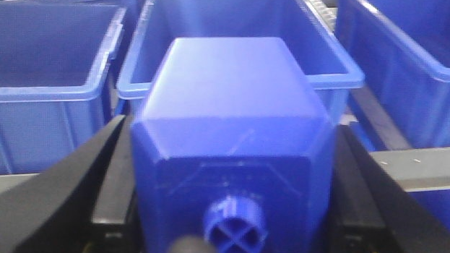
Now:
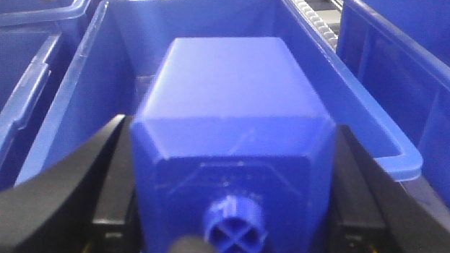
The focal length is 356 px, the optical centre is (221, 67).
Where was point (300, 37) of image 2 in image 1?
[299, 17]
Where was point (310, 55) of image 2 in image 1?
[306, 29]
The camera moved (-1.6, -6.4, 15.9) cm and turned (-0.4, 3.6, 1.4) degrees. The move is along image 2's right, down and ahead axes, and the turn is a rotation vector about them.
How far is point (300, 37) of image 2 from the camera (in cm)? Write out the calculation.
Same point in image 1: (299, 17)
Lens distortion: small
With the camera's turn undone = (299, 17) rotated by (0.4, -3.6, -1.4) degrees = (275, 13)
Parallax in x = 275 - 300 = -25 px
Pixels from centre = 275 - 221 = 54 px
Depth = (focal length × move right - pixels from centre × move ahead) / parallax = (356 × (-1.6) - 54 × 15.9) / (-25) = (-569.6 - 858.6) / (-25) = -1428.2 / (-25) = 57.1 cm
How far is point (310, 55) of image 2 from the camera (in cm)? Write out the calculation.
Same point in image 1: (306, 29)
Lens distortion: small
With the camera's turn undone = (306, 29) rotated by (0.4, -3.6, -1.4) degrees = (282, 25)
Parallax in y = 25 - 55 = -30 px
Pixels from centre = 25 - 67 = -42 px
Depth = (focal length × move down - pixels from centre × move ahead) / parallax = (356 × (-6.4) - (-42) × 15.9) / (-30) = (-2278.4 - (-667.8)) / (-30) = -1610.6 / (-30) = 53.7 cm
